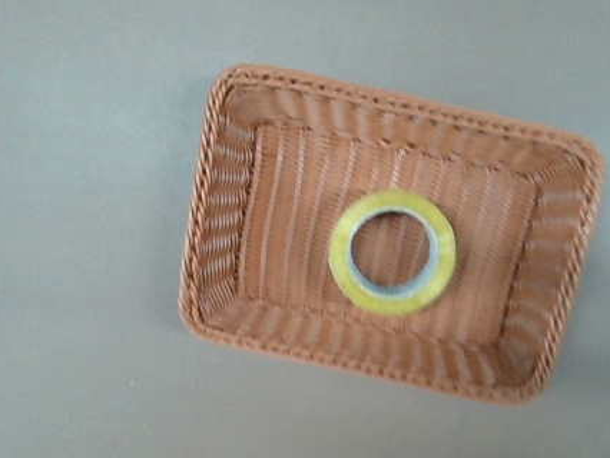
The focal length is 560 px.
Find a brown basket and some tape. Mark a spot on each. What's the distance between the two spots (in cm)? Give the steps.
Brown basket: at (298, 146), depth ~ 52.9 cm
Tape: at (405, 298), depth ~ 50.0 cm
Difference in the image plane ~ 17.6 cm
Depth difference = 52.9 - 50.0 = 2.9 cm
Straight-line distance = sqrt(difference in the image plane**2 + depth difference**2) = sqrt(17.6**2 + 2.9**2) = 17.8 cm
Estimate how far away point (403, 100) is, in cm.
46.7
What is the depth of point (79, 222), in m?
0.554
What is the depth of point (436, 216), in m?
0.489
